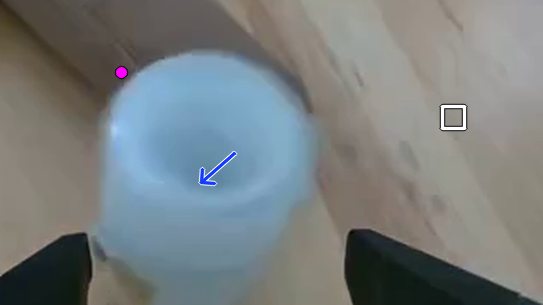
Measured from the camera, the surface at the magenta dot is 13.2 cm away.
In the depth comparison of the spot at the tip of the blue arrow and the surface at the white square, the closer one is the spot at the tip of the blue arrow.
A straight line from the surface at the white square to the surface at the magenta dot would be 10.7 cm long.
